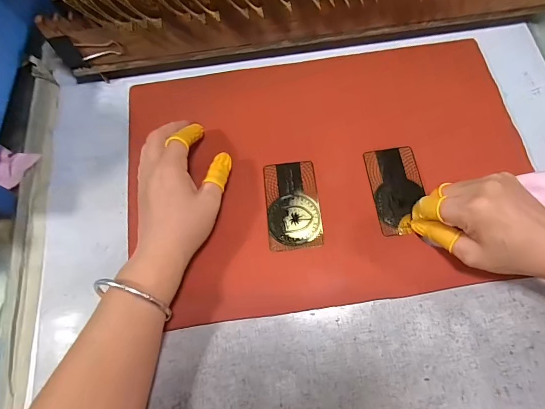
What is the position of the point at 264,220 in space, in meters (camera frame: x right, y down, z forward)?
(-0.006, 0.015, 0.315)

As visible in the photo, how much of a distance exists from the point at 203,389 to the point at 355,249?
0.168 metres

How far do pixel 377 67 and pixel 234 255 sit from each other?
10.59 inches

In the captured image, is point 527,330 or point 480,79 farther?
point 480,79

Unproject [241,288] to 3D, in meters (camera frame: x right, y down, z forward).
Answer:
(-0.025, 0.071, 0.289)

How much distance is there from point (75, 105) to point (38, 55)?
0.299 ft

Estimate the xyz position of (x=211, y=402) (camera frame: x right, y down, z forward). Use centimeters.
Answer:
(-4.8, 15.6, 27.3)

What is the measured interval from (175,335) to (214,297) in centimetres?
4.6

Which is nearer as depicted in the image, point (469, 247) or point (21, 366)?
point (469, 247)

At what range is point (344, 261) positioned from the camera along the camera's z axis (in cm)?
28.7

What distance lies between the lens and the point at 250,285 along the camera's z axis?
290 millimetres

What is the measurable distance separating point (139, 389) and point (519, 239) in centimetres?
29.5

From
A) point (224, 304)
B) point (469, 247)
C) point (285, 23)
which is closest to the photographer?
point (469, 247)

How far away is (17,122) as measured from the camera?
0.384 meters

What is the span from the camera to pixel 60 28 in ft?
1.099

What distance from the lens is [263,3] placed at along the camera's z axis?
1.088 ft

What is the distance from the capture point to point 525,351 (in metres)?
0.266

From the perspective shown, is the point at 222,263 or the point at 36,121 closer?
the point at 222,263

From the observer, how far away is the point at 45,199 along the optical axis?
34.8cm

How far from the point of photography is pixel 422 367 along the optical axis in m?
0.269

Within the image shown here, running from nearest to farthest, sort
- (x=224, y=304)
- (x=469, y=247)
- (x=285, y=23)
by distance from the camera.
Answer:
(x=469, y=247), (x=224, y=304), (x=285, y=23)

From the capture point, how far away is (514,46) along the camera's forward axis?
1.226 feet
